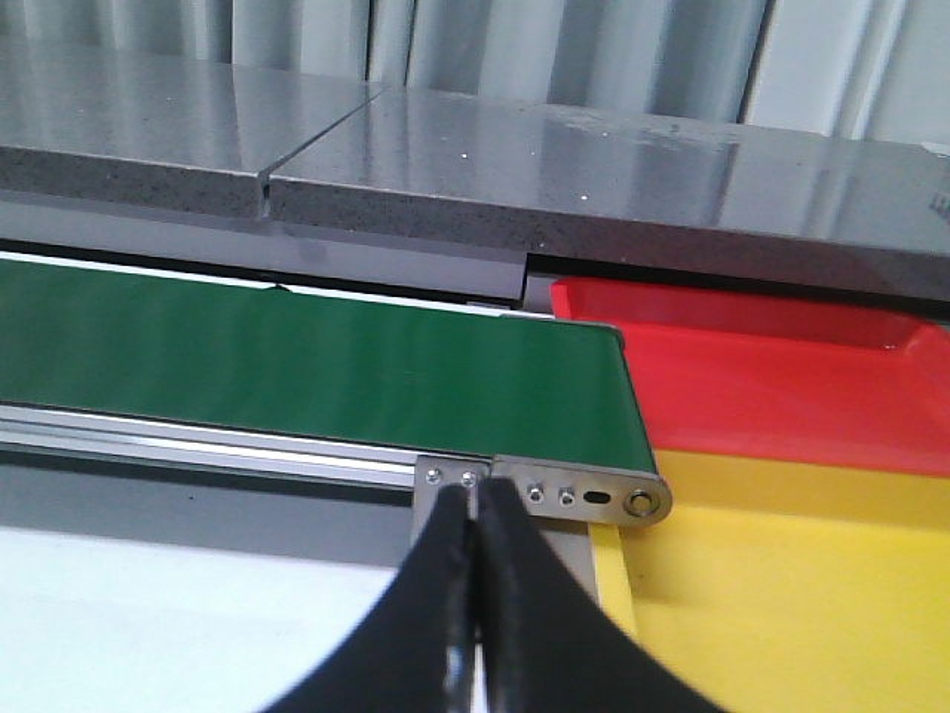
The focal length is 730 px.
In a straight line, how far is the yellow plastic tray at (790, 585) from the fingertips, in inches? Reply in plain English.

Straight-line range from the fingertips to the yellow plastic tray: 12.0 in.

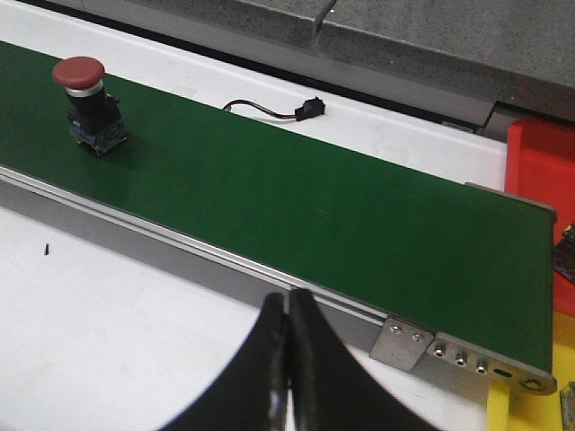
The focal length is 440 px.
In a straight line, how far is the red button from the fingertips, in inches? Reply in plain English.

Straight-line range from the fingertips to the red button: 11.8 in.

